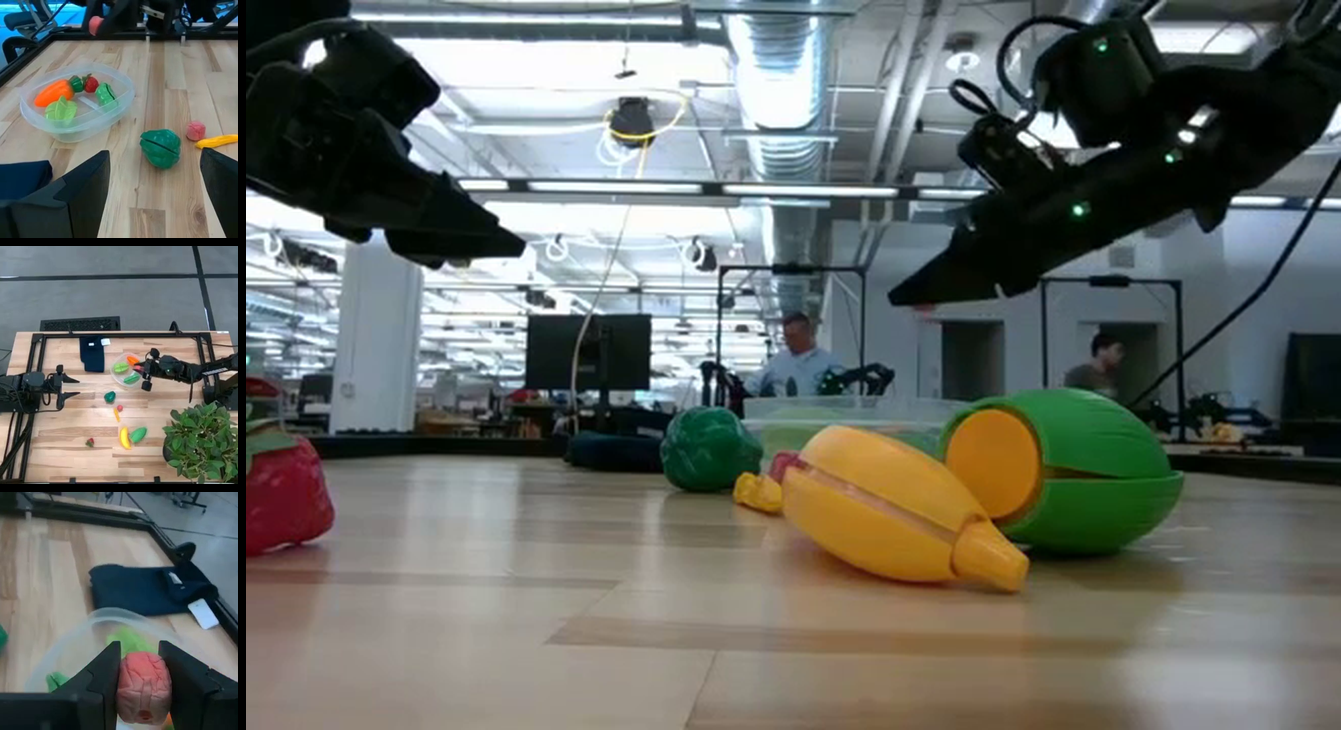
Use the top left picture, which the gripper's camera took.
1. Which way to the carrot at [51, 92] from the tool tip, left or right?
left
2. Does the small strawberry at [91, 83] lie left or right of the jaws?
left
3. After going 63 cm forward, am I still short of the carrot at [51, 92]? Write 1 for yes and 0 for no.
0
